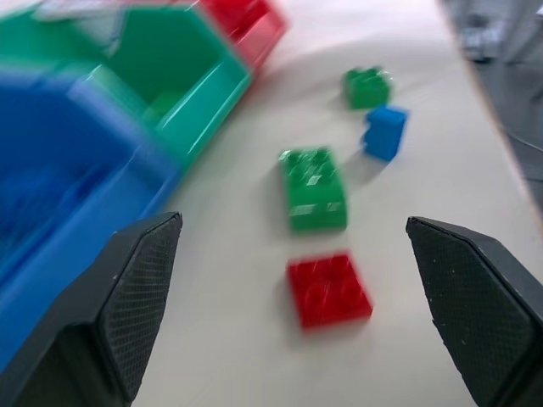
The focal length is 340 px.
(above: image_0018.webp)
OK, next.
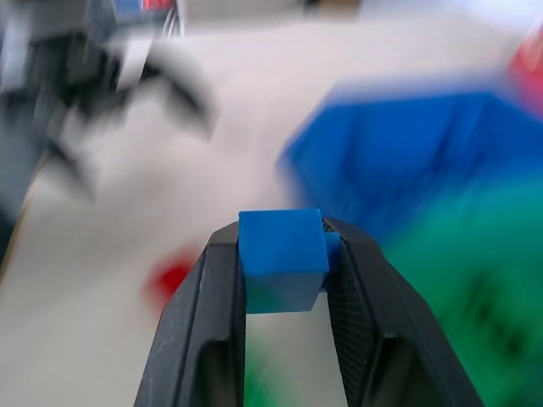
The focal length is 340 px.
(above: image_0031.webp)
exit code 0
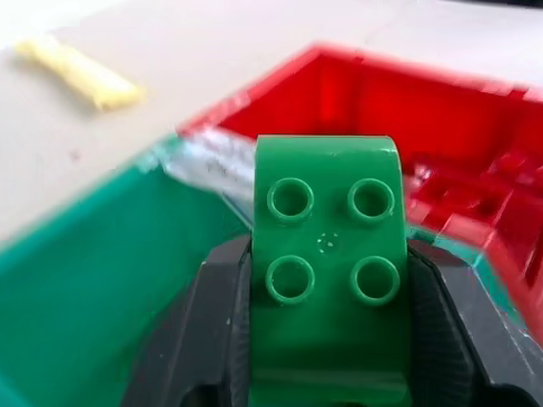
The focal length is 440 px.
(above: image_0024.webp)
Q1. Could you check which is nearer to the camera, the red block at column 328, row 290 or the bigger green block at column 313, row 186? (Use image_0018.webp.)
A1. red block

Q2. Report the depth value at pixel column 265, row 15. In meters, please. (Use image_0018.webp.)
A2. 0.322

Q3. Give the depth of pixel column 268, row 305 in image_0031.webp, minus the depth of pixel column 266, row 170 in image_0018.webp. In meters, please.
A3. -0.142

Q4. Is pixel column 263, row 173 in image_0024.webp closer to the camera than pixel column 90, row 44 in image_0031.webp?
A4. yes

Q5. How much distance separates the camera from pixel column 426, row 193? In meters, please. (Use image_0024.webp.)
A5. 0.241

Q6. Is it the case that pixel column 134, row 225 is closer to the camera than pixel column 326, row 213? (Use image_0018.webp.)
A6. yes

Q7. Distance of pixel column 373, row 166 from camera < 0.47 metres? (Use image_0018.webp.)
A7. yes

